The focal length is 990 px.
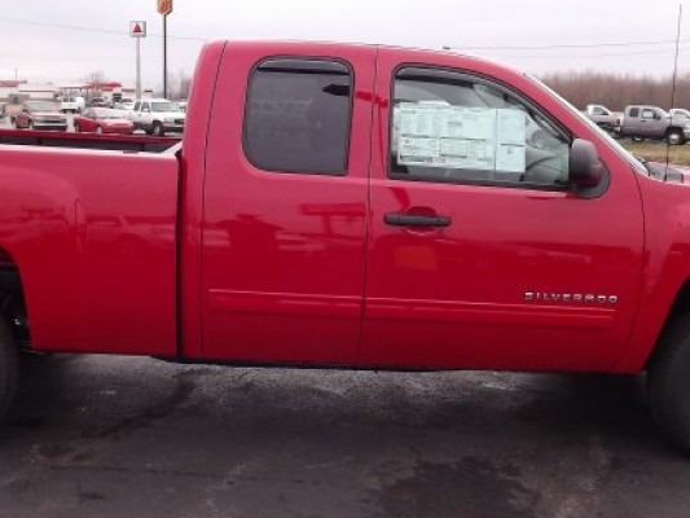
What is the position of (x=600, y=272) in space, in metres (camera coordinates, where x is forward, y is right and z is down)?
(4.81, 1.21, 0.06)

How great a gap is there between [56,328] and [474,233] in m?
2.06

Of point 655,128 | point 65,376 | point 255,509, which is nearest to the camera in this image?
point 255,509

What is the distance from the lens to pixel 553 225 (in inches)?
187

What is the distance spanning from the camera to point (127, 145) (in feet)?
22.0

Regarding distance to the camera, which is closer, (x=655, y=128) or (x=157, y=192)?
(x=157, y=192)

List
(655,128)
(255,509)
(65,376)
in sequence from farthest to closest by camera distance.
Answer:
(655,128) → (65,376) → (255,509)

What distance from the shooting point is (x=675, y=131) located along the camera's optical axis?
48564 mm

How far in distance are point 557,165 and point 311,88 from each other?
1.24m

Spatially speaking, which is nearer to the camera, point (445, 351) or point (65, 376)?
point (445, 351)

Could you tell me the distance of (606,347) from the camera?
4938mm

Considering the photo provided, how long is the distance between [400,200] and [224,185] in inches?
32.7

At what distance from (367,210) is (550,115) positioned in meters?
1.02

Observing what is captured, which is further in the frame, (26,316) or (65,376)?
(65,376)

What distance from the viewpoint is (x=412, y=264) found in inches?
185

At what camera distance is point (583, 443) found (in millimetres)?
5430

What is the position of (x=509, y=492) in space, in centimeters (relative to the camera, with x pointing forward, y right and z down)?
(468, 76, 109)

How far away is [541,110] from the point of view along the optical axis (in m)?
4.87

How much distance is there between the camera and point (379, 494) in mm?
4583

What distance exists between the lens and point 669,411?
16.5 ft

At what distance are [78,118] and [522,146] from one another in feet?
118

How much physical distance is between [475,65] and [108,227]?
1.94m

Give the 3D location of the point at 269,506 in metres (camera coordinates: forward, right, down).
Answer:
(4.38, -0.33, 1.10)
